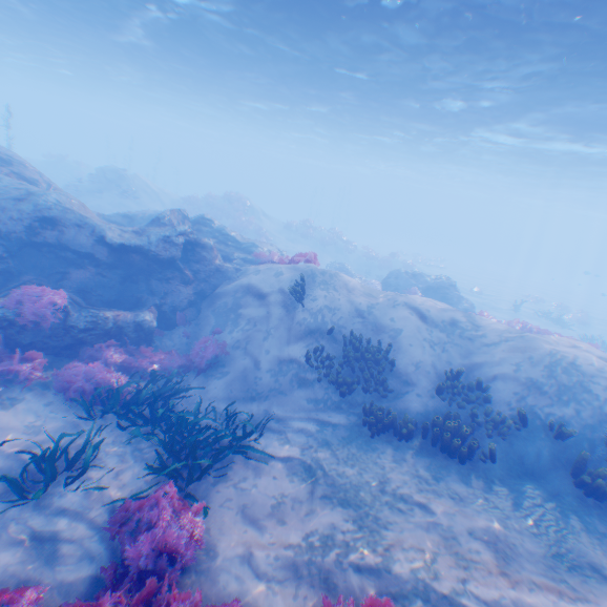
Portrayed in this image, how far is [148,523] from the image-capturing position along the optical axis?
5.73 metres

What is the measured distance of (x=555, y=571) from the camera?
17.6ft

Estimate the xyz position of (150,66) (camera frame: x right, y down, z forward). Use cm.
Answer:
(-1200, -1864, 2614)

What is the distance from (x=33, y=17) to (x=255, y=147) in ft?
178

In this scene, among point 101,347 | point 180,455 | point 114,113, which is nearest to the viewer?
point 180,455

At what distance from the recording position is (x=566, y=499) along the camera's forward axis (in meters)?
6.89

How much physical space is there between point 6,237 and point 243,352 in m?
7.64

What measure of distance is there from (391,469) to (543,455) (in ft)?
11.9

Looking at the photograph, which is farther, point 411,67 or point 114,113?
point 114,113

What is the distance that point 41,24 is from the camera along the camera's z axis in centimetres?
2178

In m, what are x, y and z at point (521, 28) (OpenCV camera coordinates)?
(7.54, -9.51, 11.18)

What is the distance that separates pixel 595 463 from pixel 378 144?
37.7 m

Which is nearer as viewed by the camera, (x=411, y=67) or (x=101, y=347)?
(x=101, y=347)

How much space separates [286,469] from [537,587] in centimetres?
461

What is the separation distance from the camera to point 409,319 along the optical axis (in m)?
11.2

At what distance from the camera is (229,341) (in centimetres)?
1132

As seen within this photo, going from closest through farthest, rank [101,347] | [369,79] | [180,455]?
[180,455]
[101,347]
[369,79]

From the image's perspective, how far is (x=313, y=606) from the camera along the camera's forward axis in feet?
15.8

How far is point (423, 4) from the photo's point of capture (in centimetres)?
1105

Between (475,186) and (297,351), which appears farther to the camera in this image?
(475,186)

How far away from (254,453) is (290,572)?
9.50 ft

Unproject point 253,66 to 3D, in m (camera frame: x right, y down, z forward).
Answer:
(-3.16, -15.05, 20.97)

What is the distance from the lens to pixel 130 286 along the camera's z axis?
1157cm
